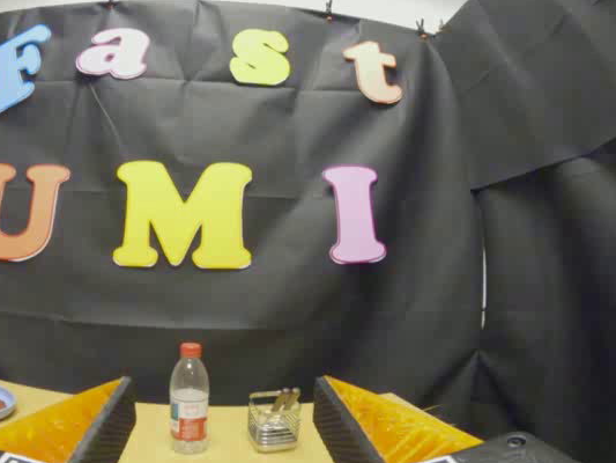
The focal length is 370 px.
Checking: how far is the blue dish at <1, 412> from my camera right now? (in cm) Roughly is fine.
41cm from the camera.
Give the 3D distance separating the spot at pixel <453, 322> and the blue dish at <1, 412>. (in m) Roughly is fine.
Looks like 1.15m.
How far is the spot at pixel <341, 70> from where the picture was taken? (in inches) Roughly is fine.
45in.
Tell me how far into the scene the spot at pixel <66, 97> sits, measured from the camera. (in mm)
The depth is 860mm.
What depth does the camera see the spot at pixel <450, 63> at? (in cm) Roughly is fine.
That's 120cm.
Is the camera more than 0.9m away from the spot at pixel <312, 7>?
yes
